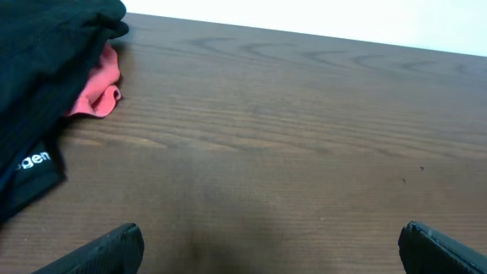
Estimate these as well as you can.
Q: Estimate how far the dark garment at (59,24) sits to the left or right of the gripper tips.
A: 20.6 centimetres to the left
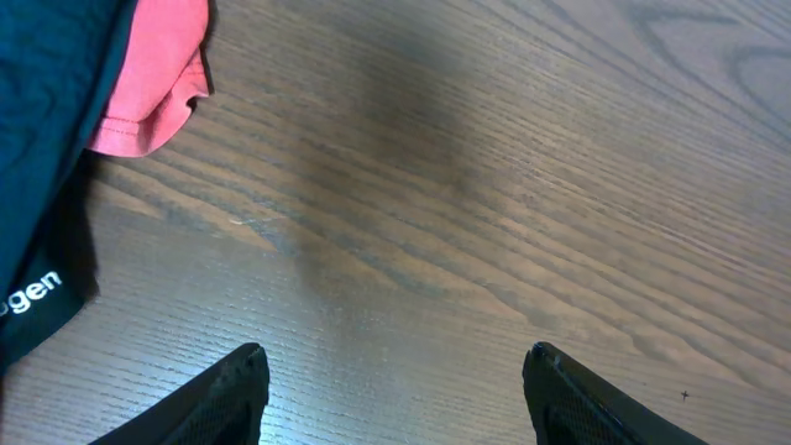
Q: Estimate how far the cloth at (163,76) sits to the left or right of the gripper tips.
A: 11.9 centimetres to the left
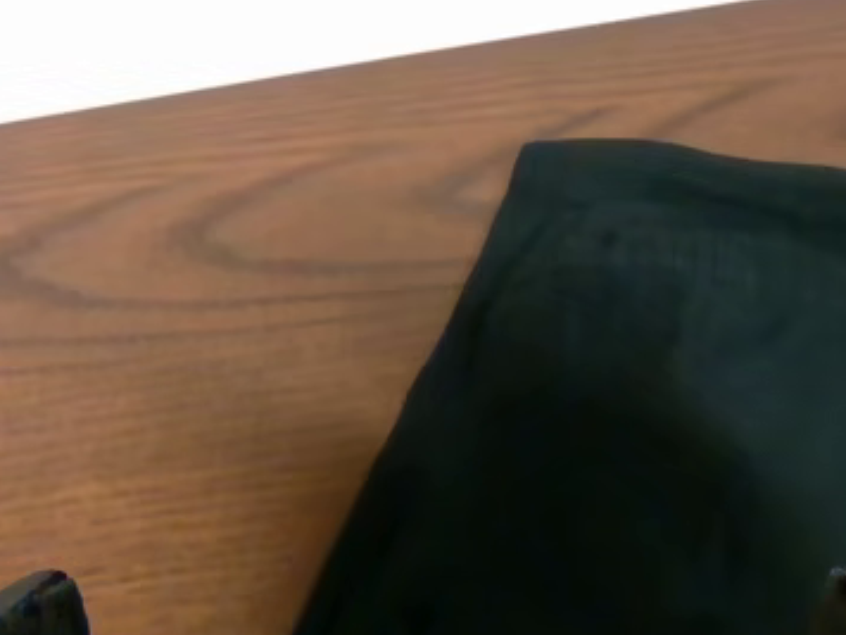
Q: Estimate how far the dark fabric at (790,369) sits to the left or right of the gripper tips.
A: 12.7 centimetres to the right
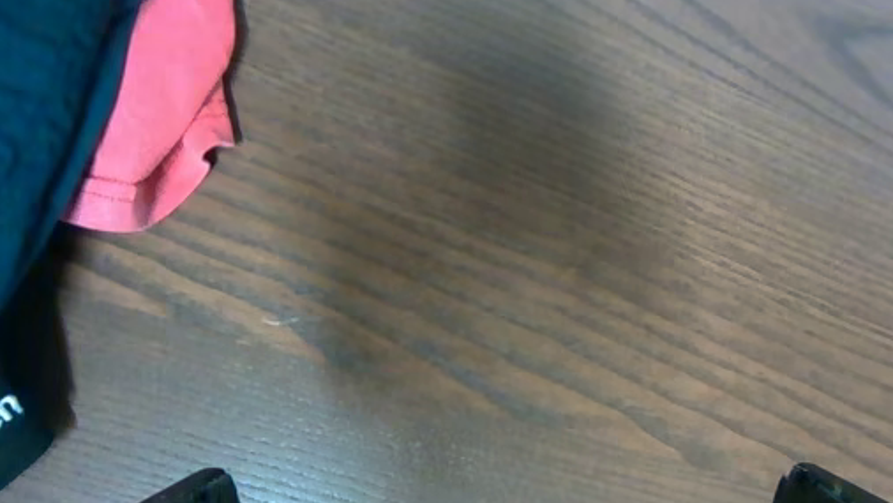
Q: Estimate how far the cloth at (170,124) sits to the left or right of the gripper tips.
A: 12.3 centimetres to the left
